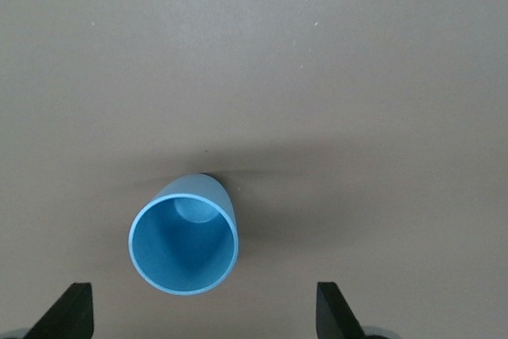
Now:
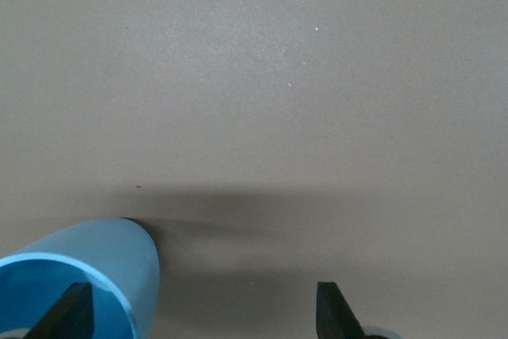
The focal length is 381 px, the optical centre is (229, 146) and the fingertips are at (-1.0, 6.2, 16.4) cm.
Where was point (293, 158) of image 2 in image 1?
[309, 118]
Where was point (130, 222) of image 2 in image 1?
[206, 176]
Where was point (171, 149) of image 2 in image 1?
[224, 122]
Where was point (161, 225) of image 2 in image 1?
[225, 175]
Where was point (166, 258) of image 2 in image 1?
[234, 197]
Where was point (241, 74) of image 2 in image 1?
[266, 62]
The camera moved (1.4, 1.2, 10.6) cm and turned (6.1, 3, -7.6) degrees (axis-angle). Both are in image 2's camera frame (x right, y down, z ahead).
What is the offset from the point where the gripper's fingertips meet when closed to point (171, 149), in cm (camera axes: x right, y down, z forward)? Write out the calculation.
In image 1: (224, 122)
Lens distortion: small
With the camera's turn undone = (224, 122) rotated by (-6.1, -3, 7.6) degrees = (205, 161)
Shift in x = 205 - 171 = 34 px
Pixels from centre = 205 - 229 = -24 px
Depth = (focal length * move right - pixels from centre * move ahead) / shift = (381 * 1.4 - (-24) * 10.6) / 34 = (533.4 - (-254.4)) / 34 = 787.8 / 34 = 23.2 cm
Right of the camera = (x - centre x) * depth / focal length = (171 - 229) * 23.2 / 381 = -3.5 cm
Down from the camera = (y - centre y) * depth / focal length = (149 - 146) * 23.2 / 381 = 0.2 cm
Offset = (right, down, depth) - fingertips = (-3.5, 0.2, 23.2) - (-1.0, 6.2, 16.4) = (-2.5, -6.0, 6.8) cm
Between the fingers? no
